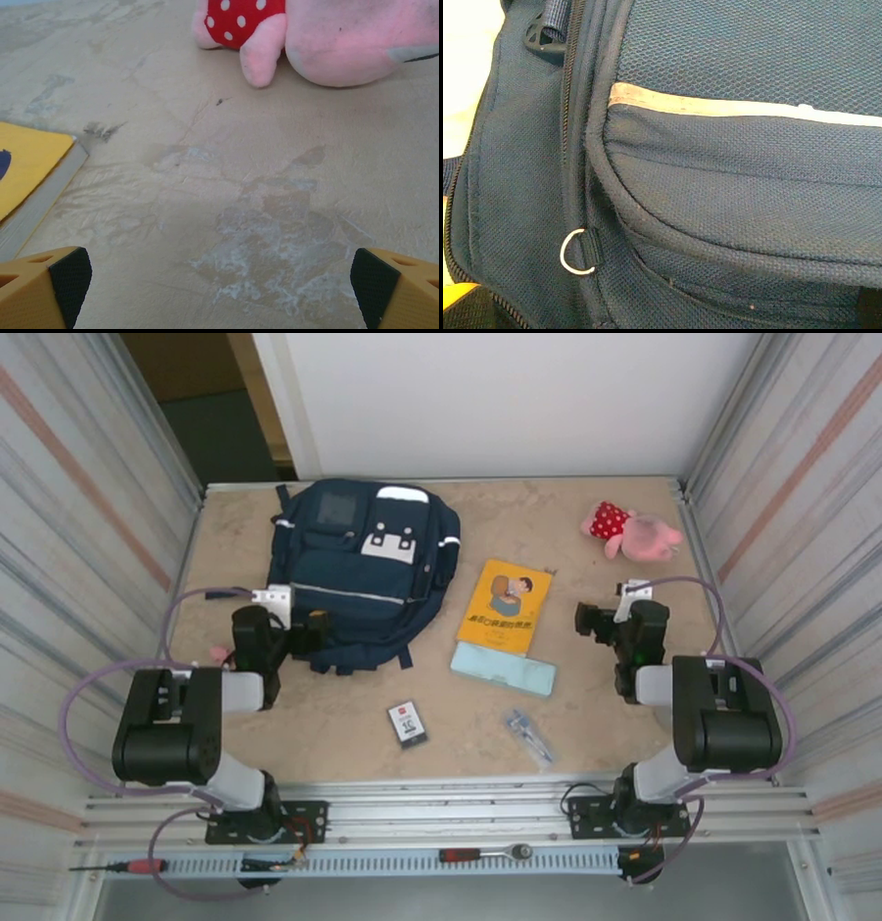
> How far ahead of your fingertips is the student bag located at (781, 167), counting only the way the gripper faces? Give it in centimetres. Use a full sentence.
The forward distance from the fingertips along the gripper's pointing direction to the student bag located at (781, 167) is 2.4 centimeters.
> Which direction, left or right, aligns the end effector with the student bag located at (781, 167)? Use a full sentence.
Aligning the TCP with the student bag located at (781, 167) requires a shift to the right.
